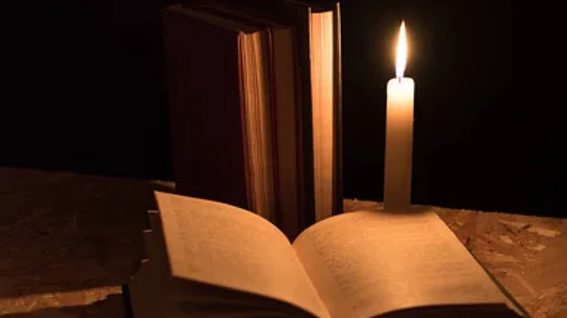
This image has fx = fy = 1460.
The spot at <98, 122> and the open book page located at <390, 265>: which is further from the camera?
1: the spot at <98, 122>
2: the open book page located at <390, 265>
1

In the actual world, the candle flame located at <402, 51> is how far from the open book page located at <390, 265>?
1: 35cm
2: 18cm
3: 69cm
2

I need to know if the candle flame is closer than 61cm to the camera.
1: Yes
2: No
2

Compute the depth of the spot at <363, 28> in camera coordinates.
1: 68cm
2: 426cm
3: 126cm
4: 232cm
3

